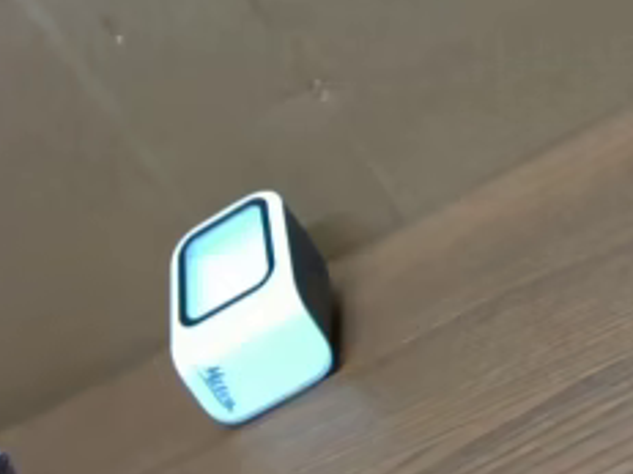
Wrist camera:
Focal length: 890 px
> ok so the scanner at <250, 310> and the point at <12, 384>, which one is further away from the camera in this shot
point at <12, 384>
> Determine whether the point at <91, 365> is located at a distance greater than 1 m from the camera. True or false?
False
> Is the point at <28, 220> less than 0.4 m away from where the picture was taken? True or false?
False
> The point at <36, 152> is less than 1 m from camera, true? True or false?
True
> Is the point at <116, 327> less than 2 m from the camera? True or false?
True
